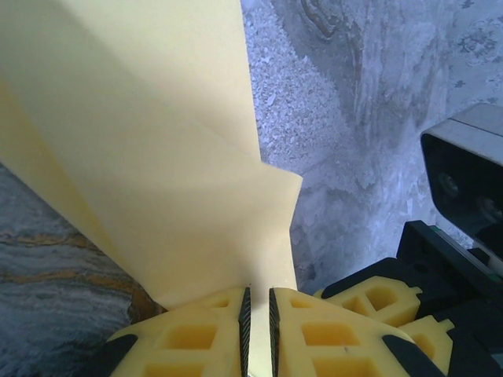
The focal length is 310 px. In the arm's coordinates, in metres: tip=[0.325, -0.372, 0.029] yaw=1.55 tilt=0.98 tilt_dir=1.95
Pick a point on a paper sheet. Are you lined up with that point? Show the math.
Paper sheet: at (173, 181)
Spot straight below the gripper: (252, 302)
Error right in the picture: about -0.029 m
Error up in the picture: about 0.040 m
Picture right, in the arm's axes = (cos(yaw), sin(yaw)) = (cos(1.55), sin(1.55)) = (0.021, 1.000)
Picture up, in the arm's axes = (-sin(yaw), cos(yaw)) = (-1.000, 0.021)
Move = error right * picture right + error up * picture up = -0.029 * (0.021, 1.000) + 0.040 * (-1.000, 0.021) = (-0.041, -0.028) m
Target = tip + move = (0.325, -0.372) + (-0.041, -0.028) = (0.284, -0.400) m
Distance to move = sqrt((-0.041)^2 + (-0.028)^2) = 0.050 m
Lined up (within 0.02 m)? 0.050 >= 0.02, so no
